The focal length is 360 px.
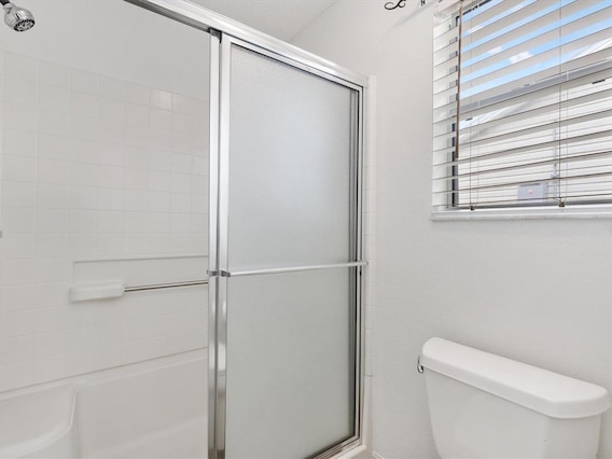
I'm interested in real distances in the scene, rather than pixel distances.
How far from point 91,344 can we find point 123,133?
1177 millimetres

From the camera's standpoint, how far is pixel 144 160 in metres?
2.11

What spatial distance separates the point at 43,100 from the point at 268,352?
1680 millimetres

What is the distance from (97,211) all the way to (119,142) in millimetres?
409

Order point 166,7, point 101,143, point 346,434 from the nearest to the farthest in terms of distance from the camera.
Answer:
point 166,7
point 346,434
point 101,143

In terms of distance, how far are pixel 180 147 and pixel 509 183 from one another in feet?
6.06

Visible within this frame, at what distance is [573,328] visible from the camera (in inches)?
42.0

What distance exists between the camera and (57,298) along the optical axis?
182 cm

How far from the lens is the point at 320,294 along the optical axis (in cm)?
154

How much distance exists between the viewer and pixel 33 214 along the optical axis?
5.80 ft

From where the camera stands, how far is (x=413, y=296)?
150 cm

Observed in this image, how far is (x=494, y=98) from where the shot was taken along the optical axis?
1280 mm

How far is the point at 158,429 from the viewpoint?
1.95 metres

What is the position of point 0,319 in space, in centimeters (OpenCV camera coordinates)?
(-145, 43, 168)

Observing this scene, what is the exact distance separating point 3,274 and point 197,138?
4.15 ft

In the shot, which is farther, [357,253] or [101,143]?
[101,143]

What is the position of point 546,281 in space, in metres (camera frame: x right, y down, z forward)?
(0.75, 0.16, 1.12)

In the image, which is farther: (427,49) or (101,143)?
(101,143)

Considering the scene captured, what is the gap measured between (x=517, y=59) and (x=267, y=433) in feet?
5.28

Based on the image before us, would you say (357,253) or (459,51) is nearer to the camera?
(459,51)

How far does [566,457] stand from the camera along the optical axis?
921 mm

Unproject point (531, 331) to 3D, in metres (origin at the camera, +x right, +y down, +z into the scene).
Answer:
(0.72, 0.33, 1.15)

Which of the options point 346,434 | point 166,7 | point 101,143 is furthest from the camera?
point 101,143
